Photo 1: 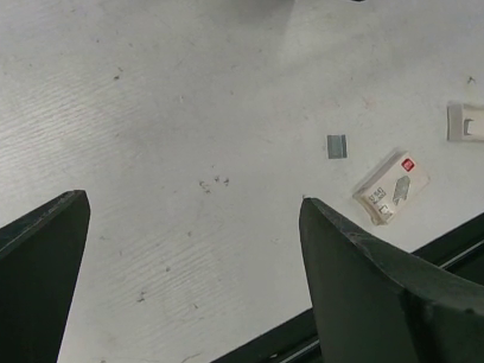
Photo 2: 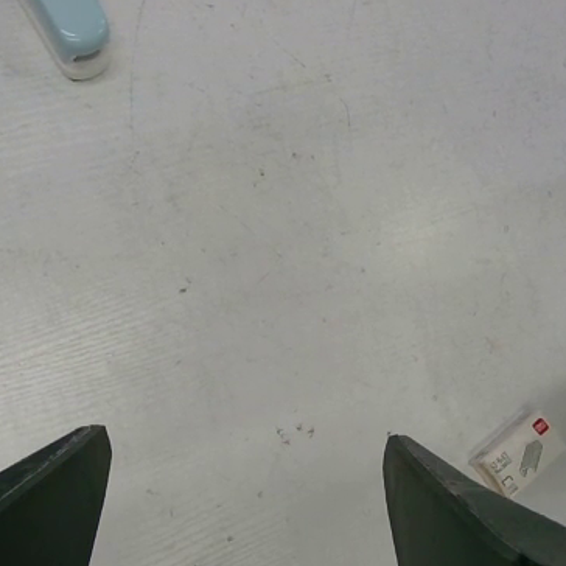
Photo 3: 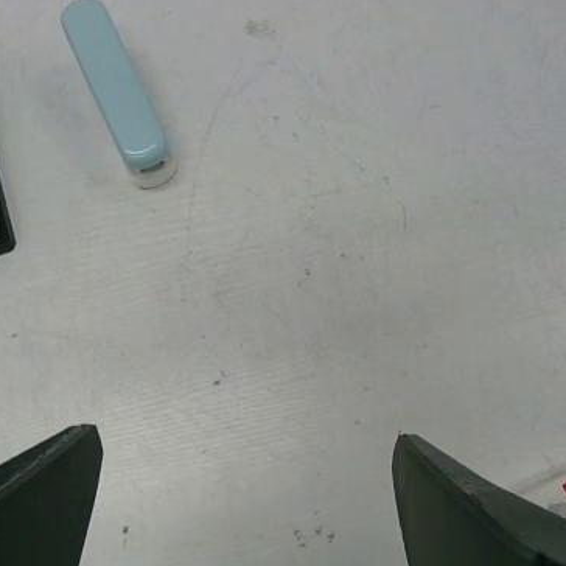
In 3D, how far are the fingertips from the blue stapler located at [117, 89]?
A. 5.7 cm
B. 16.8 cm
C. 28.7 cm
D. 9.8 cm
C.
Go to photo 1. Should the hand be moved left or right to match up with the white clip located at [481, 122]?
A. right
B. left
A.
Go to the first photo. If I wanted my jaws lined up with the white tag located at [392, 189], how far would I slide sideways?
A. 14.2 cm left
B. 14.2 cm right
B.
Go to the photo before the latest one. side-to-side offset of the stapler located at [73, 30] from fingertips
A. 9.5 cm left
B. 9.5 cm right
A.
